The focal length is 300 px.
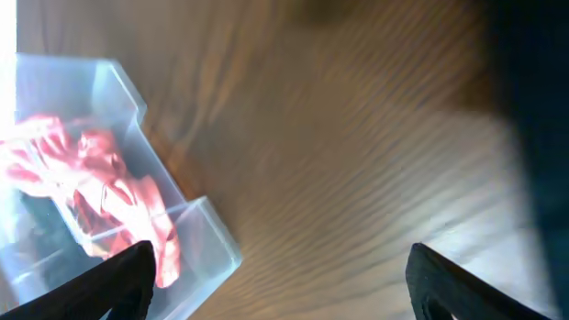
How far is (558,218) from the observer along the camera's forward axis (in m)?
0.130

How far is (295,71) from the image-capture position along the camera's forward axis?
7.19 inches

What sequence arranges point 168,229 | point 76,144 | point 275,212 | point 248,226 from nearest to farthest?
point 275,212 < point 248,226 < point 168,229 < point 76,144

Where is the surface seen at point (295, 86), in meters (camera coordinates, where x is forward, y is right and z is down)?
(0.185, 0.007, -0.046)

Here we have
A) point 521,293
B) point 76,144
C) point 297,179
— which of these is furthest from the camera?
point 76,144

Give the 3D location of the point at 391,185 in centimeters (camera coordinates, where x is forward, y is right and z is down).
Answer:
(16.8, 6.0, 1.5)

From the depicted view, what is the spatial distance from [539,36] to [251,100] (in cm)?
15.4

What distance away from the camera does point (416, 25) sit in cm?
13.9

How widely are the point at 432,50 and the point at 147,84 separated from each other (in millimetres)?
239

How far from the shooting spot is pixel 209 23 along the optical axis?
0.211 metres

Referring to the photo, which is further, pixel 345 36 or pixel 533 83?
pixel 345 36

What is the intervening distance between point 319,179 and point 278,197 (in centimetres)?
4.0

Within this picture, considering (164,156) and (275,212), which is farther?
(164,156)

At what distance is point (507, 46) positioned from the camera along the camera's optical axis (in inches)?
4.84

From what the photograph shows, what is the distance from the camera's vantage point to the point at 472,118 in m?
0.138

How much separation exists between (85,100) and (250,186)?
238mm

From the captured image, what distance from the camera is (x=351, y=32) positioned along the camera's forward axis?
0.515ft

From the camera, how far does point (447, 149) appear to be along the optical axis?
14.7 cm

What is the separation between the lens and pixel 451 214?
15.5 cm

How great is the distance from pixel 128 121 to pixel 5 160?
5.11 inches

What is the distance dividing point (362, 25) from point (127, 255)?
146 mm

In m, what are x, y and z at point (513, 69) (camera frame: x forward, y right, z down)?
(0.124, 0.096, -0.038)

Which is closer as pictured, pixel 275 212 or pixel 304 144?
pixel 304 144
